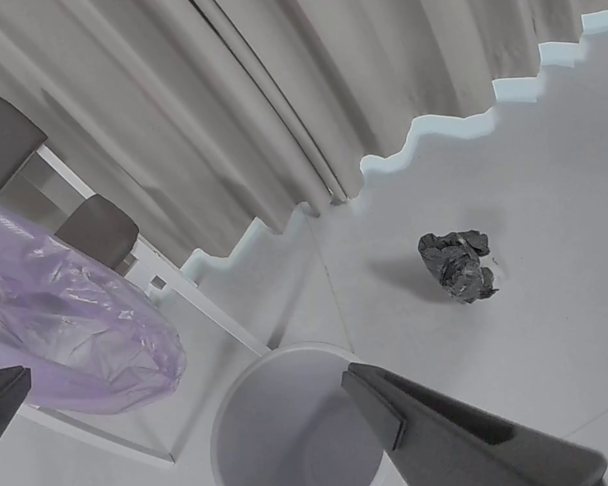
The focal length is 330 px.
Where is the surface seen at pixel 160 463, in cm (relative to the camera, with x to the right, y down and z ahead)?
(-26.9, 48.8, 61.4)

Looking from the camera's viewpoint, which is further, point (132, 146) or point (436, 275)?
point (132, 146)

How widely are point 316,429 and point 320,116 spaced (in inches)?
24.39

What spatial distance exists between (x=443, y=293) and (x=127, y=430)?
80.6cm

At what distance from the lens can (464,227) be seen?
707mm

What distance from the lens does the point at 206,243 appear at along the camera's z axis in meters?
0.94

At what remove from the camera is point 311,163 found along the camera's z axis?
31.86 inches

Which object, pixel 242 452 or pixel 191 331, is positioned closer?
pixel 242 452

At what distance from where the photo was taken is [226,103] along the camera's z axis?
0.72 metres

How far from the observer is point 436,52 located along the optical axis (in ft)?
2.35

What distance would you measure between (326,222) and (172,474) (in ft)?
2.32

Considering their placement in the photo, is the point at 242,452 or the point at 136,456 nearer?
the point at 242,452

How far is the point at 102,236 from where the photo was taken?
452 mm

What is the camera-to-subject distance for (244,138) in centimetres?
78.9

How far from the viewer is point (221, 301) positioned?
90.7cm

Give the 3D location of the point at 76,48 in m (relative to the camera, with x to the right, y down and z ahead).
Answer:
(-0.474, -0.435, 0.540)

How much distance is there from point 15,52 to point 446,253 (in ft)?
2.93

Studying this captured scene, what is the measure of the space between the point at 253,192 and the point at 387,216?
0.33 meters

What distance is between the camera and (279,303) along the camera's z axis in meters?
0.81

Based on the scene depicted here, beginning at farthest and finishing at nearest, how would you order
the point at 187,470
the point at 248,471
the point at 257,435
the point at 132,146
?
the point at 132,146
the point at 187,470
the point at 257,435
the point at 248,471

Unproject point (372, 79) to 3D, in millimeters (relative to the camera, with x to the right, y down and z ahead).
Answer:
(176, -365, 747)

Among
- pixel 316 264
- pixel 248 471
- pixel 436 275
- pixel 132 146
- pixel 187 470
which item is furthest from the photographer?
pixel 316 264

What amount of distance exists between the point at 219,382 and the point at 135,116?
664mm
